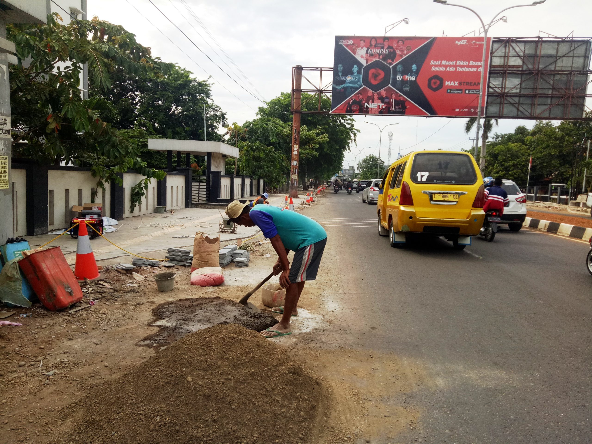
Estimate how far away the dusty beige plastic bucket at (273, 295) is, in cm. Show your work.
Endpoints: (272, 283), (272, 308)
Real size ≈ 28.9 cm
Size in the image = 308 - 283 = 25 px
Focal length ≈ 420 px
Distance from the camera = focal length × real size / size in the image = 420 × 28.9 / 25 = 485.5 cm
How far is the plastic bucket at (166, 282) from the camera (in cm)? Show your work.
Endpoints: (153, 277), (175, 277)
Real size ≈ 28.3 cm
Size in the image = 175 - 153 = 22 px
Distance from the camera = focal length × real size / size in the image = 420 × 28.3 / 22 = 540.3 cm
